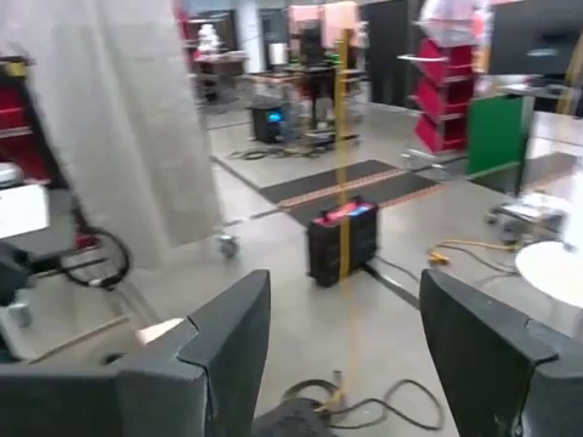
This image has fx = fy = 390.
[INFO] distance camera to the spot at pixel [17, 157]: 1.88 m
[INFO] distance camera to the spot at pixel [143, 273]: 2.53 m
[INFO] distance camera to the spot at pixel [441, 216]: 2.92 m
[INFO] distance camera to the spot at pixel [560, 84]: 2.14 m
[INFO] distance camera to the spot at pixel [167, 243]: 2.37 m
[INFO] distance camera to the spot at pixel [207, 205]: 2.42 m
[INFO] Euclidean distance the spot at pixel [502, 221] to the spot at pixel [441, 216]: 0.42 m
[INFO] the spot at pixel [502, 221] distance to camera: 2.71 m
